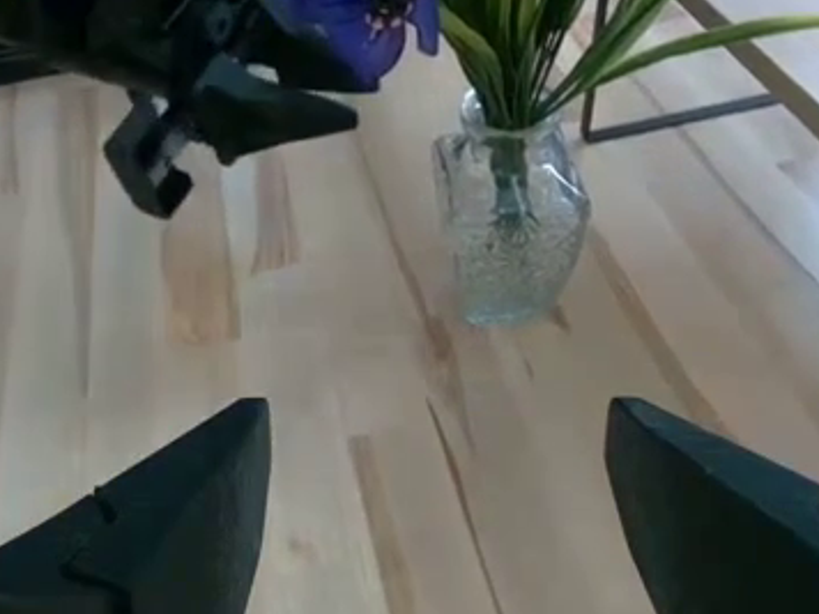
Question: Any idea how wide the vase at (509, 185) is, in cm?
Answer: 6.7cm

